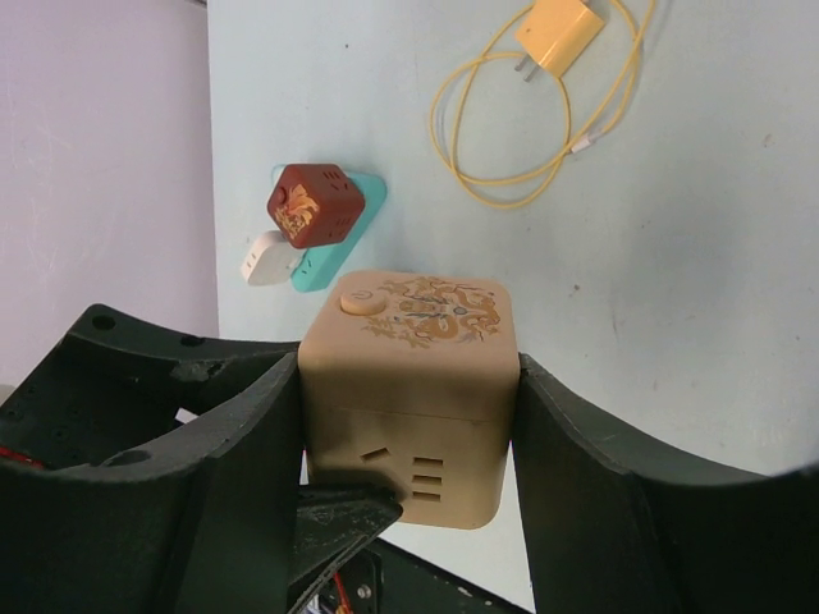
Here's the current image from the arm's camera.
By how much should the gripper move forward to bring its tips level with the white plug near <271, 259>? approx. 26.1 cm
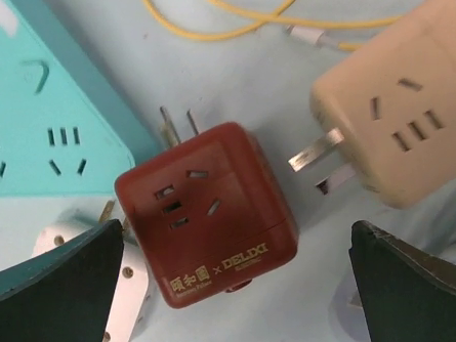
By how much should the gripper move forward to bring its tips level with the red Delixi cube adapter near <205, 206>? approx. 0.5 cm
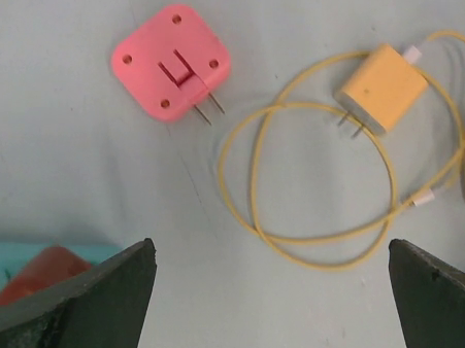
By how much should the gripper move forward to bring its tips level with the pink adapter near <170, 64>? approx. 14.6 cm
